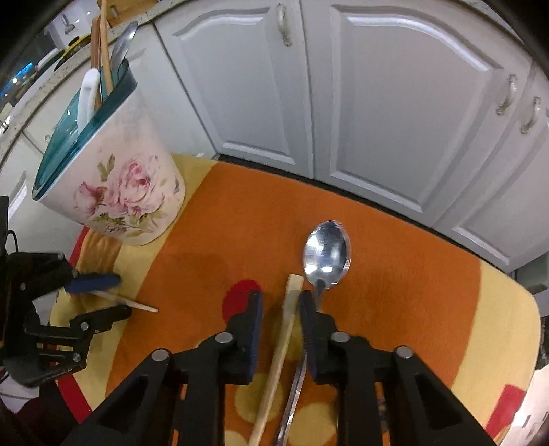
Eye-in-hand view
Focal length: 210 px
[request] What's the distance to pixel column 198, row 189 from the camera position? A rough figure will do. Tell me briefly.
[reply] The depth is 7 inches.
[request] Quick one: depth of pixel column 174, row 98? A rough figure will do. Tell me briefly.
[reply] Depth: 21 inches.
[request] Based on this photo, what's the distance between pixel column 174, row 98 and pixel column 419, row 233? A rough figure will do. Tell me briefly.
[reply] approx 30 inches
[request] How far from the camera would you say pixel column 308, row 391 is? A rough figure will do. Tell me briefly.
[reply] Depth: 4 inches.
